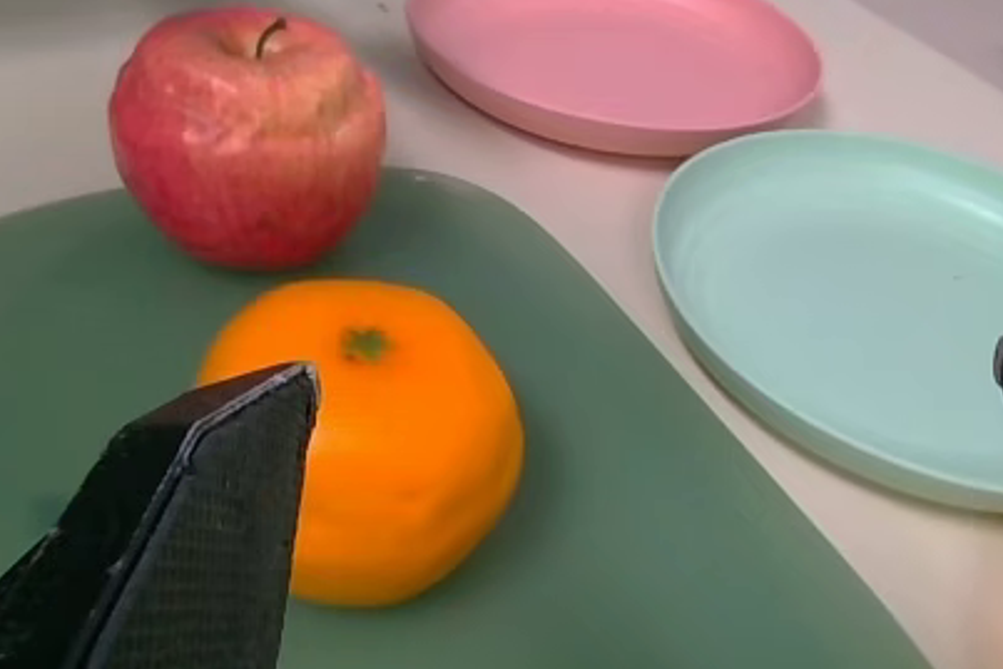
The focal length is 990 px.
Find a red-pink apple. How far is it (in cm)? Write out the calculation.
Pixel: (245, 113)
Edge pixels: (113, 138), (384, 138)
Apparent size = 384 - 113 = 271 px
True size ≈ 7.6 cm
Depth = focal length * true size / apparent size = 990 * 7.6 / 271 = 27.8 cm
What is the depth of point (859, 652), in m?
0.239
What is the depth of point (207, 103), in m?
0.262
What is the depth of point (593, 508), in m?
0.259
